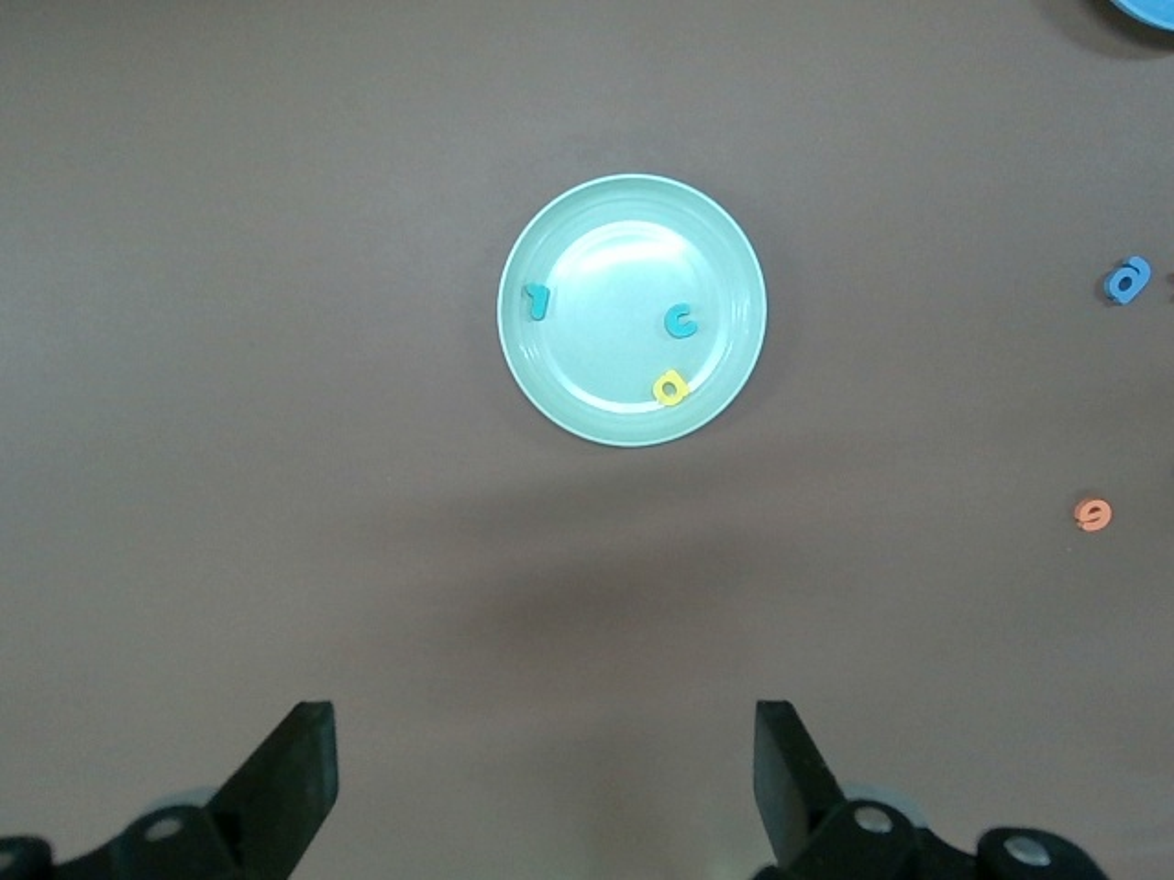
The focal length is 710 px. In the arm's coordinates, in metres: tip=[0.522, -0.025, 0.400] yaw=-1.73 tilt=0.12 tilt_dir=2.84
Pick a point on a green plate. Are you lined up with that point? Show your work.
Green plate: pixel (598, 376)
Spot straight below the gripper: (588, 425)
Offset right in the picture ~ 0.008 m
Offset up in the picture ~ 0.036 m
Picture right, in the arm's axes = (cos(yaw), sin(yaw)) = (cos(-1.73), sin(-1.73)) = (-0.159, -0.987)
Picture up, in the arm's axes = (-sin(yaw), cos(yaw)) = (0.987, -0.159)
Move = offset right * picture right + offset up * picture up = 0.008 * (-0.159, -0.987) + 0.036 * (0.987, -0.159) = (0.034, -0.014) m
Goal = tip + move = (0.522, -0.025) + (0.034, -0.014) = (0.556, -0.039) m
Length of the move = sqrt(0.034**2 + (-0.014)**2) = 0.037 m
Lined up (within 0.02 m)? 0.037 >= 0.02, so no
